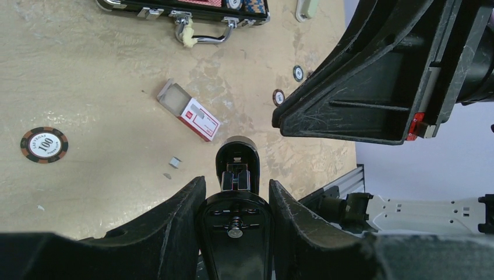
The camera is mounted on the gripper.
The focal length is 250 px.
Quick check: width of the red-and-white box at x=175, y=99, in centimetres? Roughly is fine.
About 4 cm.
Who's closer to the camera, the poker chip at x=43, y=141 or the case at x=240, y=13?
The poker chip.
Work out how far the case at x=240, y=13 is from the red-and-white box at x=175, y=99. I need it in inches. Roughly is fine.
About 8 in.
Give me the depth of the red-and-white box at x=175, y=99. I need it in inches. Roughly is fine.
About 14 in.
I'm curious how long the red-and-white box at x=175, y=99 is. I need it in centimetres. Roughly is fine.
About 11 cm.
